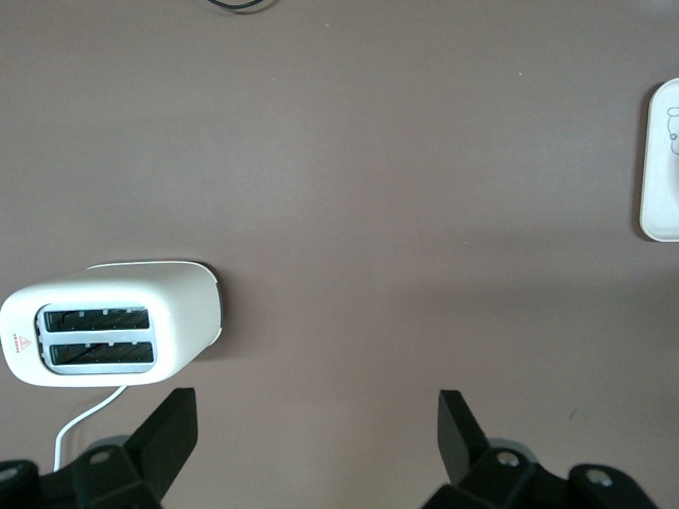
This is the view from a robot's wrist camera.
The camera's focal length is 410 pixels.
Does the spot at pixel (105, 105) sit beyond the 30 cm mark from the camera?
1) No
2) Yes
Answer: 2
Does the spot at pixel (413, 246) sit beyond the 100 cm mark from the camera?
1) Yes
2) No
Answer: 2
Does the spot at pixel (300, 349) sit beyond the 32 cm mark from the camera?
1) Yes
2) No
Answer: 1
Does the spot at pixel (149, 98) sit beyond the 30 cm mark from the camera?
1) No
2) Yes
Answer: 2
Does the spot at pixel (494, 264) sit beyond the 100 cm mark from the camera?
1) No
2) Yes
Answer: 1
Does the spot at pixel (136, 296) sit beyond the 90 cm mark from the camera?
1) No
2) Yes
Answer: 1
